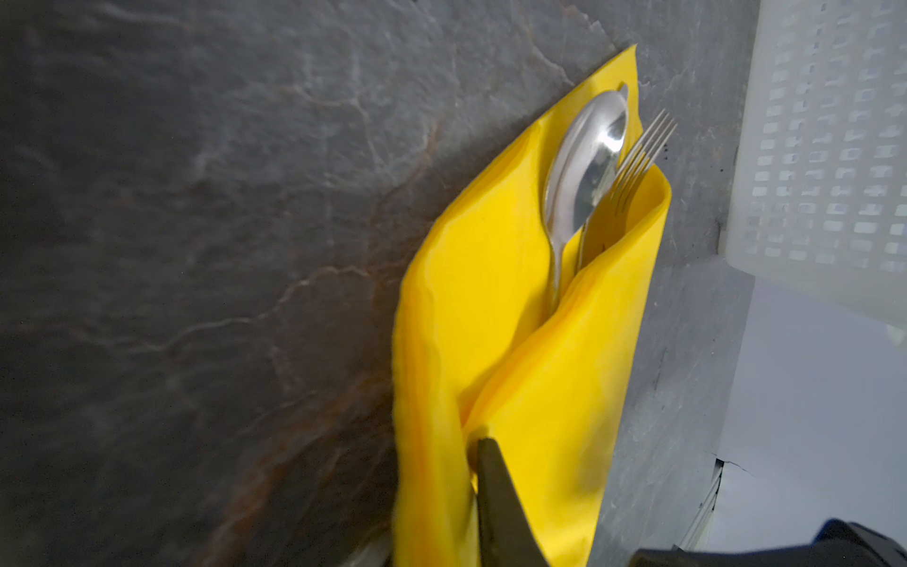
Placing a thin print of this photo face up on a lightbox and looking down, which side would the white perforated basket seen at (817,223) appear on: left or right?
right

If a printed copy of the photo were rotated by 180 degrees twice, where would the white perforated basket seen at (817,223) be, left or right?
right

